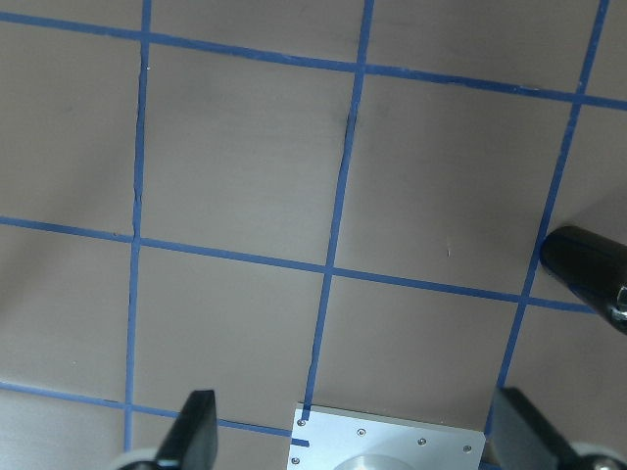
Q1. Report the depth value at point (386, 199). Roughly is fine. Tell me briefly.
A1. 53 centimeters.

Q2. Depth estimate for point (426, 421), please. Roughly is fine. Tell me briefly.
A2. About 60 centimeters.

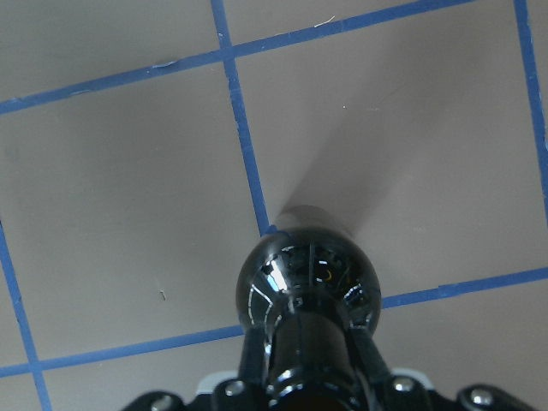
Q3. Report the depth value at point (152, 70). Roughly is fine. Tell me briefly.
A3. 34 centimeters.

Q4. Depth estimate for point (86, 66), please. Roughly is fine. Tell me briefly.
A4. About 34 centimeters.

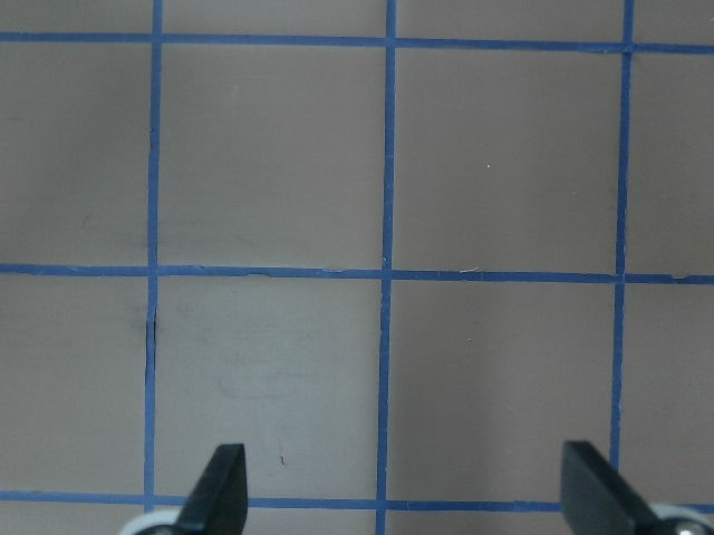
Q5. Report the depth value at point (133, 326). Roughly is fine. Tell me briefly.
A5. 53 centimeters.

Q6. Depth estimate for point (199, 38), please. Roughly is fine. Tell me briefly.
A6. About 53 centimeters.

